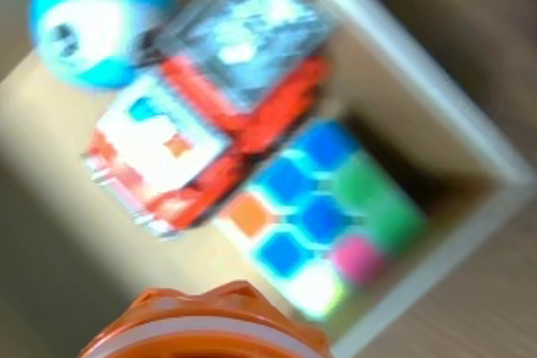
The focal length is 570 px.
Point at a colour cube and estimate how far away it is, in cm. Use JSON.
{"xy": [323, 220], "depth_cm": 21.0}
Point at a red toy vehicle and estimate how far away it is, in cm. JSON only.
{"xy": [208, 110], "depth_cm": 20.3}
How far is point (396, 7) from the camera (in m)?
0.259
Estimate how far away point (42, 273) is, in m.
0.281
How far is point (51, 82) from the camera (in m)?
0.275
